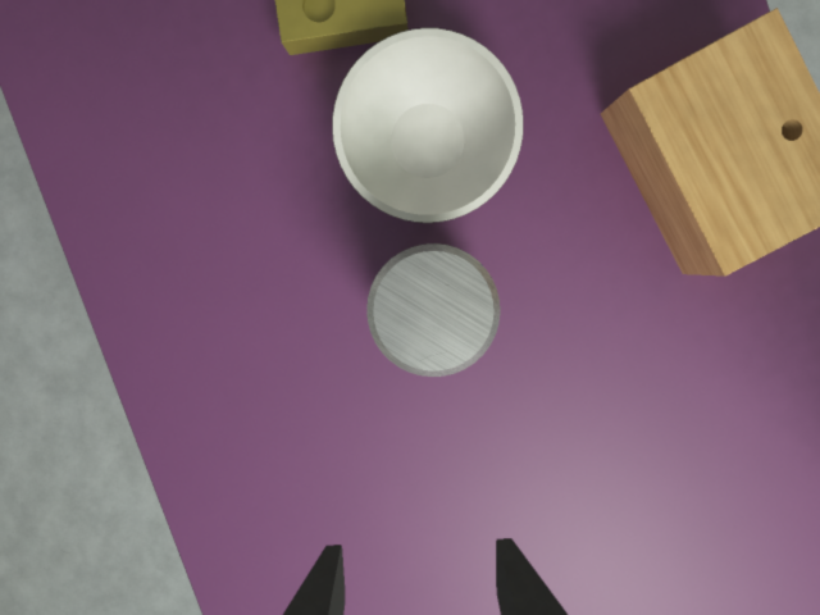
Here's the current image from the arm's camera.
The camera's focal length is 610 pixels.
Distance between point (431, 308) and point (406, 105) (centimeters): 17.0 cm
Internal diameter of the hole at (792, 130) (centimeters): 1.3 cm
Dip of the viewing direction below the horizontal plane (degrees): 86°
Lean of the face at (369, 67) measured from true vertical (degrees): 12°
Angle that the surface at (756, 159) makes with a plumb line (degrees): 90°
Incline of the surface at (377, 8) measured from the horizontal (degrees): 0°
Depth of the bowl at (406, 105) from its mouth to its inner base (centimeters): 4.6 cm
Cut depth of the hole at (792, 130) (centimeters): 1.4 cm
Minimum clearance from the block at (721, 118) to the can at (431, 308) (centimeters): 12.9 cm
